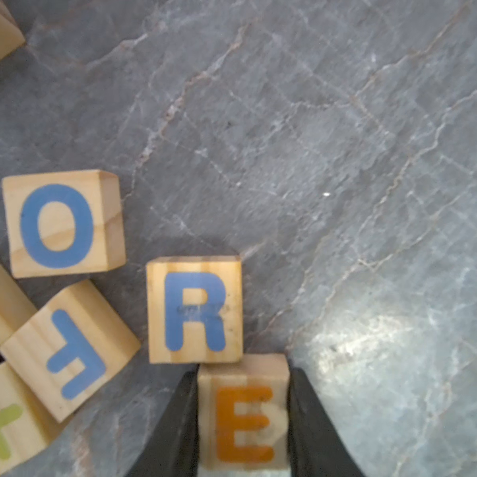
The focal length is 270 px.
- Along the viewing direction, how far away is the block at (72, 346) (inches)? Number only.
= 3.3
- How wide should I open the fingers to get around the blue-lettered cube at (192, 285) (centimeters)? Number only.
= 2.9
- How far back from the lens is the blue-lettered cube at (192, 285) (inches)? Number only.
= 3.2
